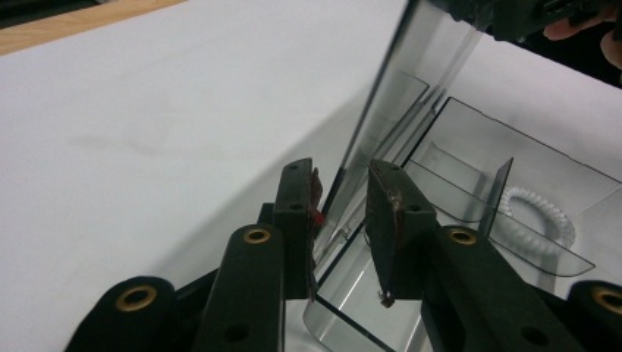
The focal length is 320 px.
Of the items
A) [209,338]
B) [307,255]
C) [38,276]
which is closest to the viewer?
[209,338]

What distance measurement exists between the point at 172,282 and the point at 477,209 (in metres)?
0.184

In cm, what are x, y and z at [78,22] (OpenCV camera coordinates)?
(-23.2, -15.3, 31.4)

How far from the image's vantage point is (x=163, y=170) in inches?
8.02

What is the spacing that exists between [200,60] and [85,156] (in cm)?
13.2

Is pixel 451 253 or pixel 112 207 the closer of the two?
pixel 451 253

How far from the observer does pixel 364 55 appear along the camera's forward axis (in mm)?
343

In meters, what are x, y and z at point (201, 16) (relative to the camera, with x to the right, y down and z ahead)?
(-0.117, -0.170, 0.338)

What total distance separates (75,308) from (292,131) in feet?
0.553

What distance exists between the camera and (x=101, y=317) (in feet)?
0.170

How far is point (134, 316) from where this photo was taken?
2.05 inches

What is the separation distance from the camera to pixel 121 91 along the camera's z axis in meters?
0.245

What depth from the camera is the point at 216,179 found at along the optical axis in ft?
0.678

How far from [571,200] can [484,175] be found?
0.186ft

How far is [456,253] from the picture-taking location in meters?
0.064

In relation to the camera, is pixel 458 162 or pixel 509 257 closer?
pixel 509 257

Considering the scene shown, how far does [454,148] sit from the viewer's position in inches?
9.94

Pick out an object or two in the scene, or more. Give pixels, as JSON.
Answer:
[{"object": "white coiled band", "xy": [540, 216]}]
